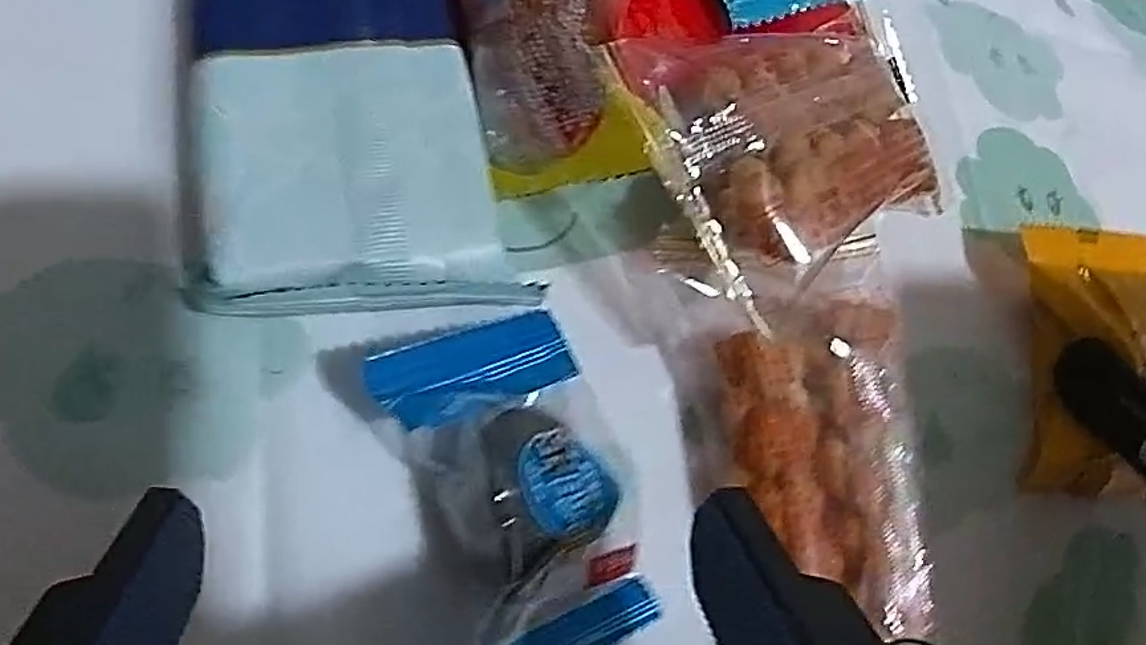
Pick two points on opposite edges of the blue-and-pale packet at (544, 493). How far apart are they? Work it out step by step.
Physical size ≈ 3.2 cm
Opposite edges: (445, 528), (624, 466)
Size in pixels = √((624 − 445)² + (528 − 466)²) = 189 px
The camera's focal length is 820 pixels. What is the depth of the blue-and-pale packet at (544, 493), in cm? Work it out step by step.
Distance = focal length × physical size / size in pixels = 820 × 3.2 / 189 = 13.9 cm
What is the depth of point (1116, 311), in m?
0.16
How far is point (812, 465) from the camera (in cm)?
13.8
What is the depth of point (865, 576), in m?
0.13
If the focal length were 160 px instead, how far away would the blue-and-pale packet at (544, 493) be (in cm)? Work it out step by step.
Distance = focal length × physical size / size in pixels = 160 × 3.2 / 189 = 2.7 cm
